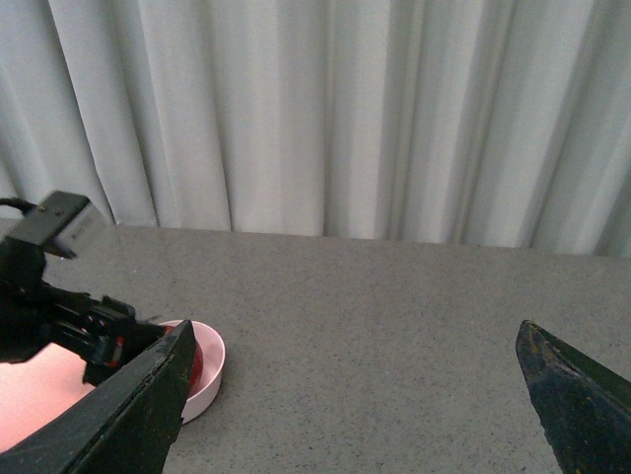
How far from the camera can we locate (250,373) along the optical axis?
0.441 m

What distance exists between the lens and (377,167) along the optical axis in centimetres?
64.5

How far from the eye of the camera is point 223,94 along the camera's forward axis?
0.613m

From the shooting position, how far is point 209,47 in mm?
572

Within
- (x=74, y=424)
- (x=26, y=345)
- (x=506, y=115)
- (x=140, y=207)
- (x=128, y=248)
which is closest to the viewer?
(x=74, y=424)

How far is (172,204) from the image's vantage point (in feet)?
2.350

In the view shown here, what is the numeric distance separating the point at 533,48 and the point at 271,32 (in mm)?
371

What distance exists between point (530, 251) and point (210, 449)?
58.3 centimetres

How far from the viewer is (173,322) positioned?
499 millimetres

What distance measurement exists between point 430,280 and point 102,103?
1.871 ft

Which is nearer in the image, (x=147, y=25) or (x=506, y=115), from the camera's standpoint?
(x=147, y=25)

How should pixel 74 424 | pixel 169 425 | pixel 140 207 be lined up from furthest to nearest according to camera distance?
pixel 140 207 > pixel 169 425 > pixel 74 424

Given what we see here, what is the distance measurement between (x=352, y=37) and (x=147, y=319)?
1.587ft

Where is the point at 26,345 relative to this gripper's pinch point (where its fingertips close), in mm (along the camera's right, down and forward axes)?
(-217, 52, 180)

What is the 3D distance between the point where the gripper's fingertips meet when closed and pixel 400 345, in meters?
0.405

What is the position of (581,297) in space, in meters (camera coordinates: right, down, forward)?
(0.383, 0.081, 0.562)

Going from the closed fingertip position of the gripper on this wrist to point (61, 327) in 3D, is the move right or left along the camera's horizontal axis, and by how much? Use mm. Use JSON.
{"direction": "left", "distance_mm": 203}

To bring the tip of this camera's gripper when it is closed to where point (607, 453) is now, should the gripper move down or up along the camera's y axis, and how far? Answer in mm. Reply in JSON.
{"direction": "down", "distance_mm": 17}

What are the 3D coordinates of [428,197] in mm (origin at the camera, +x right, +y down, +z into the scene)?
(196, -78, 685)

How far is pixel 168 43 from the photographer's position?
0.547m

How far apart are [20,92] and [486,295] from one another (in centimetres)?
77.0

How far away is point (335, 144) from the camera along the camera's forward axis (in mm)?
654

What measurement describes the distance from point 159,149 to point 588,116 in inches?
27.02

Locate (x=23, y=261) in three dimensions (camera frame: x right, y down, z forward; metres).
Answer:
(-0.203, 0.013, 0.270)

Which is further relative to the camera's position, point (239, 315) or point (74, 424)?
point (239, 315)

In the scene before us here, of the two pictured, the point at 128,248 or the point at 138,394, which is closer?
the point at 138,394

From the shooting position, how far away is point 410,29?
55.9 centimetres
